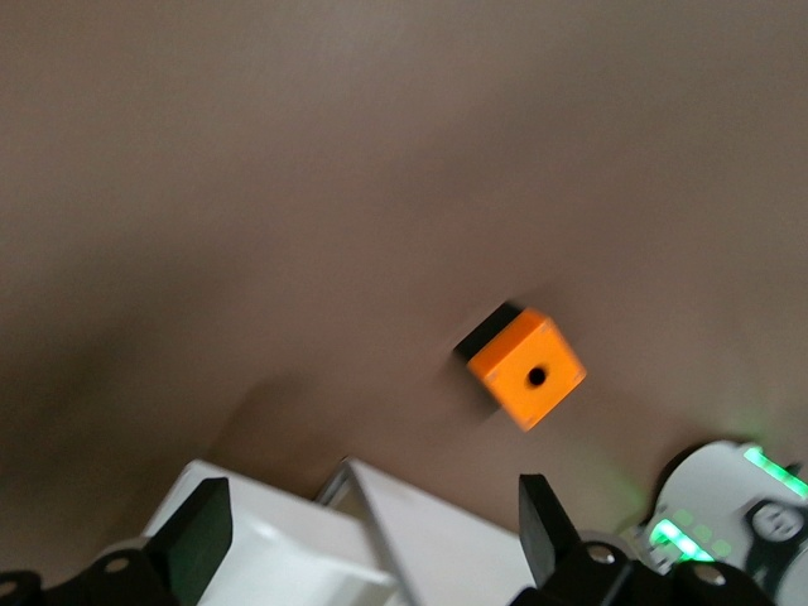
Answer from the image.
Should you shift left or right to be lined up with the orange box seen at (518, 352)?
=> Right
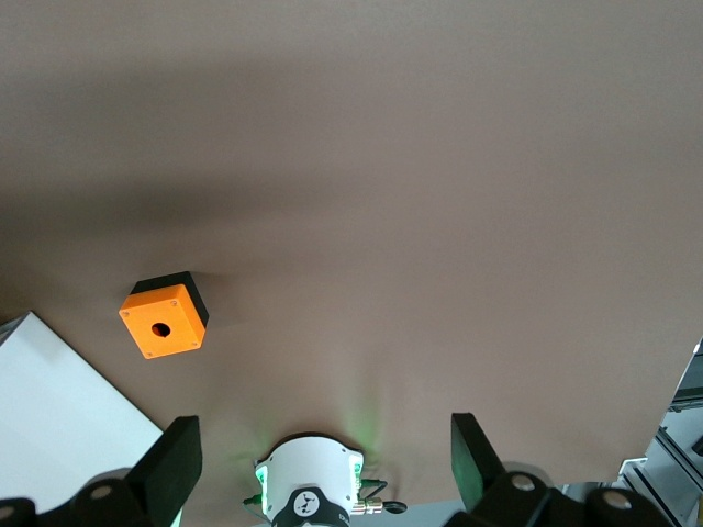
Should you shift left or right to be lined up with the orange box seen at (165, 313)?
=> Left
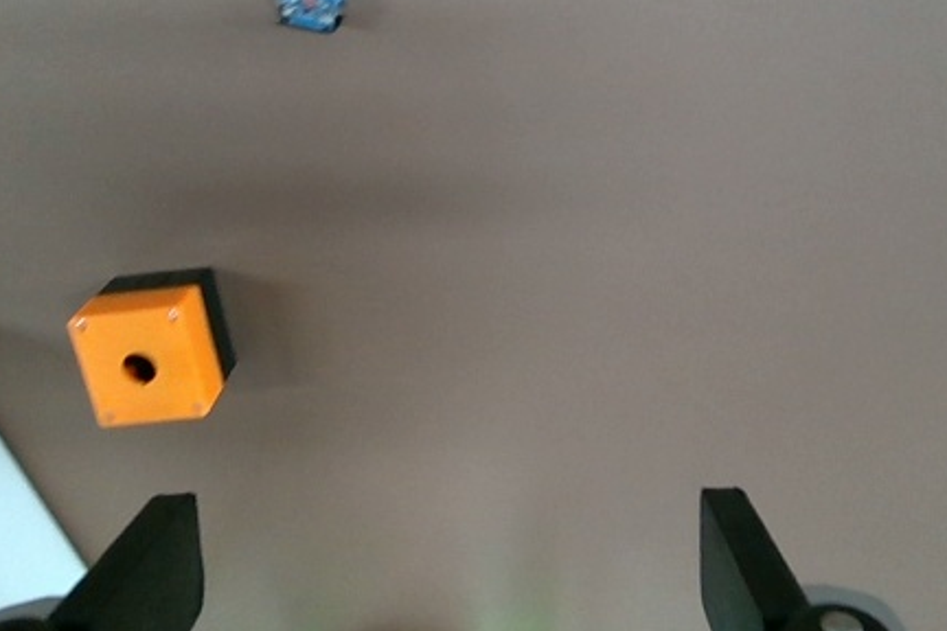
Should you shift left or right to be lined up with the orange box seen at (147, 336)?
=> Left
